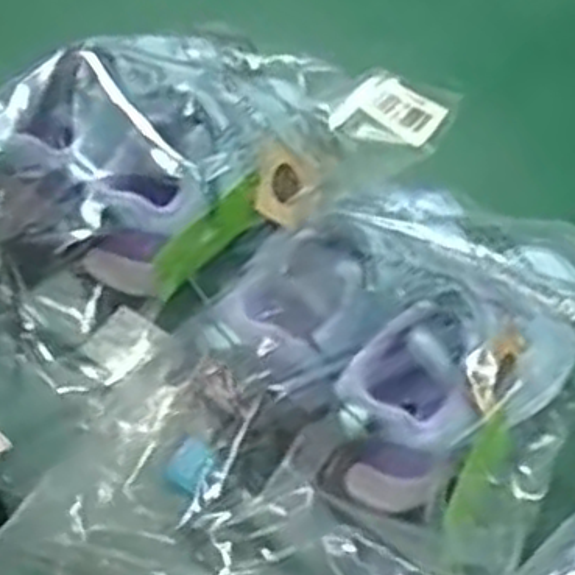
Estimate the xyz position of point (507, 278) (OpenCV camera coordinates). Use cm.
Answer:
(10.3, -0.4, 50.2)

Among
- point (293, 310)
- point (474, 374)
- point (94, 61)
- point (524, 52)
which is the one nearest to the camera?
point (474, 374)

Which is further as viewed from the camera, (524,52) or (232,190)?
(524,52)

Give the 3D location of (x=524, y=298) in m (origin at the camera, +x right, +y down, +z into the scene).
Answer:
(0.112, 0.006, 0.505)

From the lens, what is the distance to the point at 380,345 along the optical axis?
49.0 centimetres

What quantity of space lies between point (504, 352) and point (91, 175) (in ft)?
0.707

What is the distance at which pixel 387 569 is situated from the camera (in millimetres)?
471

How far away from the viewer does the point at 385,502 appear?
46.7cm

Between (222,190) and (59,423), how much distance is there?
5.60 inches

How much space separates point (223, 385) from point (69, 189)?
0.126 m

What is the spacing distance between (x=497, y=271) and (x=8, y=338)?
248 millimetres

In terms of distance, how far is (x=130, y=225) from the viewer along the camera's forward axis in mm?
538

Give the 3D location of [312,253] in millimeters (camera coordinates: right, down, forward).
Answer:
(12, -16, 503)

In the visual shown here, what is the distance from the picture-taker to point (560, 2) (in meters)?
0.777

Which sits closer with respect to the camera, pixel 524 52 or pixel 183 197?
pixel 183 197

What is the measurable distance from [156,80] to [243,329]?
17.2 cm

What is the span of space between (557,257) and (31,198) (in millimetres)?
269

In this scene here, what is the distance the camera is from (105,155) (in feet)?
1.874

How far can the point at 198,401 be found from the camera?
0.485 m

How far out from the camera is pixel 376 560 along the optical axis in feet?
1.541

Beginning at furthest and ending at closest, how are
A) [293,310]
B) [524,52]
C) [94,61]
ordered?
[524,52] → [94,61] → [293,310]

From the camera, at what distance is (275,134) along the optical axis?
0.589 meters

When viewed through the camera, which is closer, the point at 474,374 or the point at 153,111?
the point at 474,374
